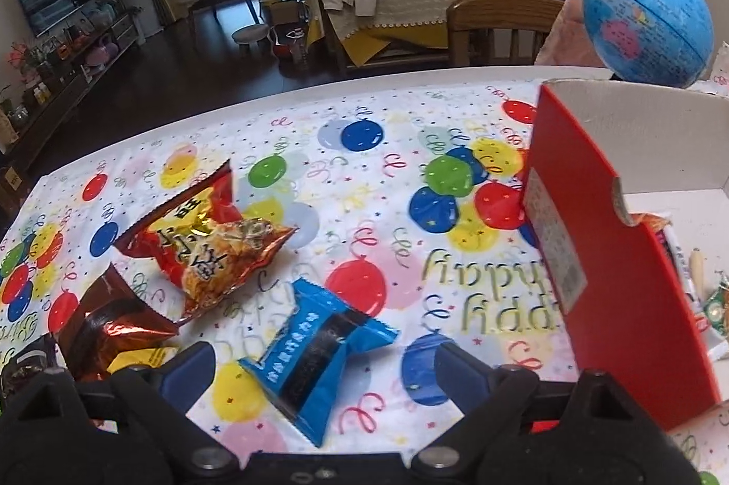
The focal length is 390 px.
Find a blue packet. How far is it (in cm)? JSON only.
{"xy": [299, 372], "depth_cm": 19.3}
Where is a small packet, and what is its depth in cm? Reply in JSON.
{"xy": [198, 237], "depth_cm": 23.2}
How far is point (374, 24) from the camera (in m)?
1.583
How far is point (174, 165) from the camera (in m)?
0.395
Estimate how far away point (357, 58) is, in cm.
172.3
